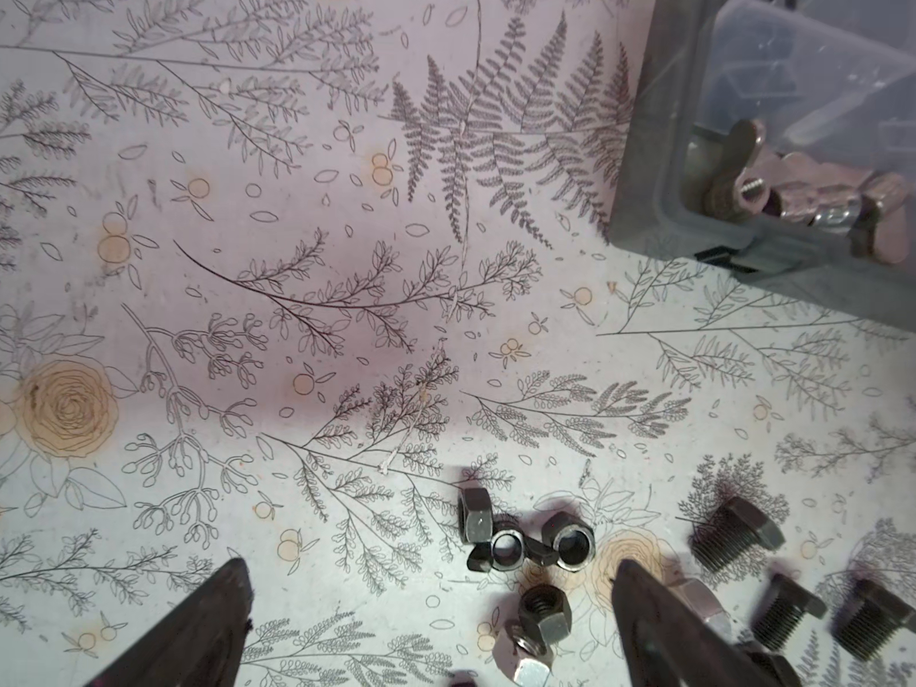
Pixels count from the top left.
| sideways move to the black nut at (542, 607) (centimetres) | right: 5.1 |
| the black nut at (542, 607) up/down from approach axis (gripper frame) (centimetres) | down: 8.6 |
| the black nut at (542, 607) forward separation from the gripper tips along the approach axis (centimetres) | 4.9 |
